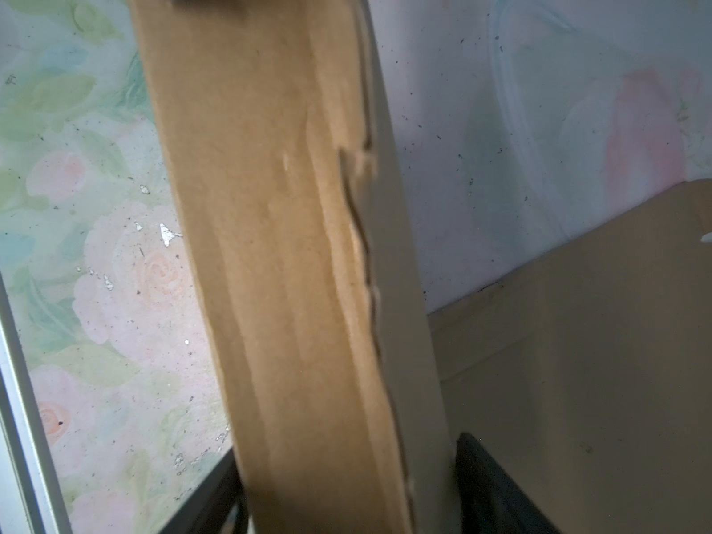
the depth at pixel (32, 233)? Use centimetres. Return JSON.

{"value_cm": 21.9}

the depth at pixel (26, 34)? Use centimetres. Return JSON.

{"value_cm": 22.2}

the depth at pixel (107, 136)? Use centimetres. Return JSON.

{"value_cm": 22.6}

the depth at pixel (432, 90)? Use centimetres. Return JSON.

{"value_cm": 25.0}

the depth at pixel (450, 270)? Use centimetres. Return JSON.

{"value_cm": 24.9}

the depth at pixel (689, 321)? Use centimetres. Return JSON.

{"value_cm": 26.8}

